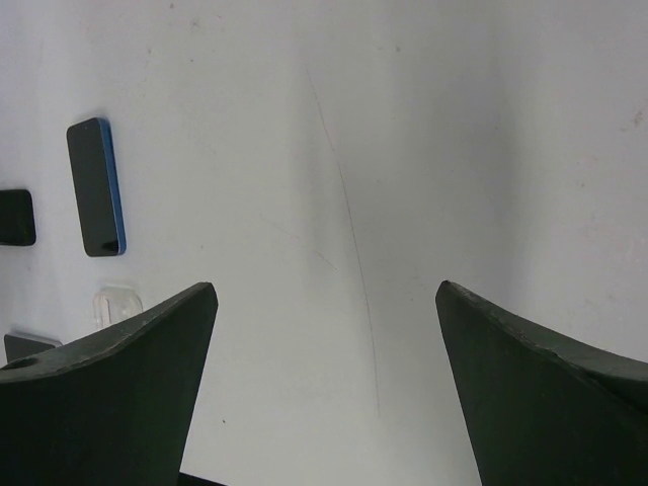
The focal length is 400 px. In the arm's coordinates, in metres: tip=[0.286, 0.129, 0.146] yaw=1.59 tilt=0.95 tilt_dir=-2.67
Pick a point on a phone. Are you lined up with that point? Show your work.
Phone: at (88, 137)
Spot straight below the gripper: (430, 258)
Error right in the picture ≈ -0.365 m
Error up in the picture ≈ 0.115 m
Picture right, in the arm's axes = (cos(yaw), sin(yaw)) = (cos(1.59), sin(1.59)) = (-0.019, 1.000)
Picture up, in the arm's axes = (-sin(yaw), cos(yaw)) = (-1.000, -0.019)
Move = error right * picture right + error up * picture up = -0.365 * (-0.019, 1.000) + 0.115 * (-1.000, -0.019) = (-0.108, -0.367) m
New position = tip + move = (0.286, 0.129) + (-0.108, -0.367) = (0.178, -0.238) m
Distance to move = sqrt((-0.108)^2 + (-0.367)^2) = 0.383 m
Lined up (within 0.02 m)? 0.383 >= 0.02, so no
